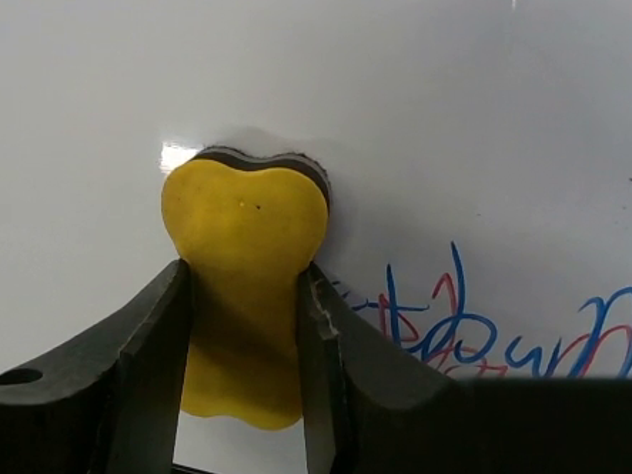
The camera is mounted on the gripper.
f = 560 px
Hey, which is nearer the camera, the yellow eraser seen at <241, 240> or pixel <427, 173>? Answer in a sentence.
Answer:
Measured from the camera, the closer of the yellow eraser seen at <241, 240> and pixel <427, 173> is the yellow eraser seen at <241, 240>.
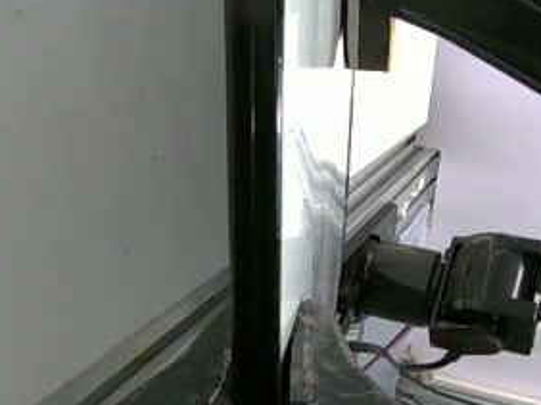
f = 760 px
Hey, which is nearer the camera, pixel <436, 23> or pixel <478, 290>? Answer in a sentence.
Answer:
Measured from the camera, the closer of pixel <436, 23> and pixel <478, 290> is pixel <436, 23>.
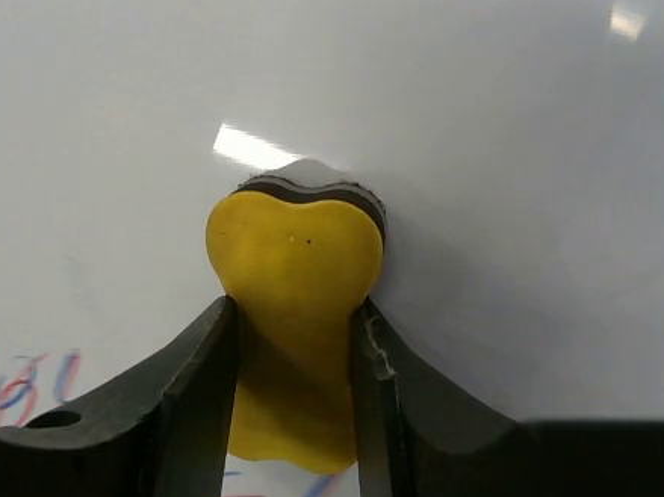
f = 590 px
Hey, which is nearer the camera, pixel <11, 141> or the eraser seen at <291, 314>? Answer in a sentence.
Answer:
Measured from the camera, the closer of pixel <11, 141> and the eraser seen at <291, 314> is the eraser seen at <291, 314>.
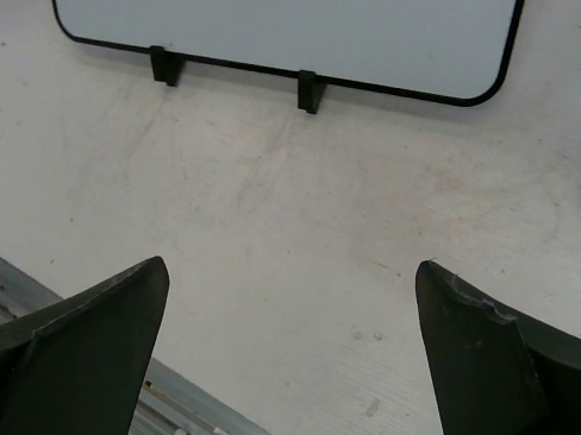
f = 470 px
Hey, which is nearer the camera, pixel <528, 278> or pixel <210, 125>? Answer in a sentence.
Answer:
Measured from the camera, the closer of pixel <528, 278> and pixel <210, 125> is pixel <528, 278>.
